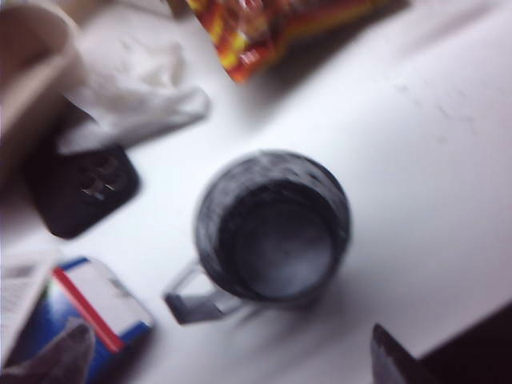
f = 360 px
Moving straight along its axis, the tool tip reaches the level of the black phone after 0.193 m.
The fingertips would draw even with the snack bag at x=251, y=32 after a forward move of 0.225 m.
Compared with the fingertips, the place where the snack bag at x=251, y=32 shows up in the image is higher.
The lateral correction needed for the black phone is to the left.
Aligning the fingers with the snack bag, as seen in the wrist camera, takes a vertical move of 0.053 m up.
